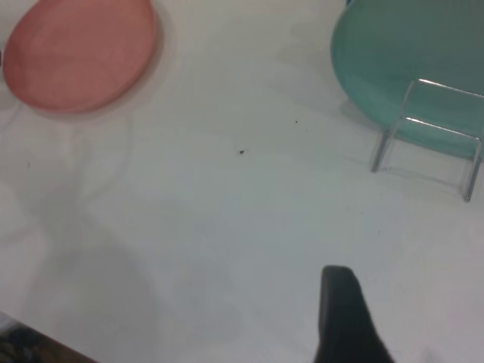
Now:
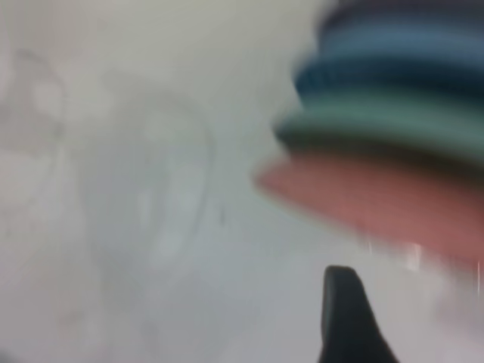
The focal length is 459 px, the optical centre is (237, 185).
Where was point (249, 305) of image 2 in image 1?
[265, 232]
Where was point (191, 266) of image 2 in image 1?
[208, 200]
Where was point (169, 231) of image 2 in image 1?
[186, 170]
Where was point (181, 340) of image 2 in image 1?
[192, 267]
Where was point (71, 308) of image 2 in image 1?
[68, 244]
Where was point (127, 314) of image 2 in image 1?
[134, 247]
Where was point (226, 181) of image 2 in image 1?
[247, 129]
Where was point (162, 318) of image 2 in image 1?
[172, 248]
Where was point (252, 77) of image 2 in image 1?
[274, 51]
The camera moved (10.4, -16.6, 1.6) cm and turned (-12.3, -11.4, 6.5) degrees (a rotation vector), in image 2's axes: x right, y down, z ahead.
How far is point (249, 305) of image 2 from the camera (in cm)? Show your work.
Same point in image 1: (265, 232)
Lens distortion: small
With the camera's turn undone = (265, 232) rotated by (12.3, 11.4, -6.5) degrees = (359, 124)
Parallax in y = 124 - 305 = -181 px
Pixels from centre = 124 - 185 = -61 px
Depth = (focal length * move down - pixels from centre * move ahead) / parallax = (459 * (-16.6) - (-61) * 1.6) / (-181) = (-7619.4 - (-97.6)) / (-181) = -7521.8 / (-181) = 41.6 cm
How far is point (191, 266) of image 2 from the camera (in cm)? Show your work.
Same point in image 1: (208, 200)
Lens distortion: small
With the camera's turn undone = (208, 200) rotated by (12.3, 11.4, -6.5) degrees = (296, 98)
Parallax in y = 98 - 266 = -168 px
Pixels from centre = 98 - 185 = -87 px
Depth = (focal length * move down - pixels from centre * move ahead) / parallax = (459 * (-16.6) - (-87) * 1.6) / (-168) = (-7619.4 - (-139.2)) / (-168) = -7480.2 / (-168) = 44.5 cm
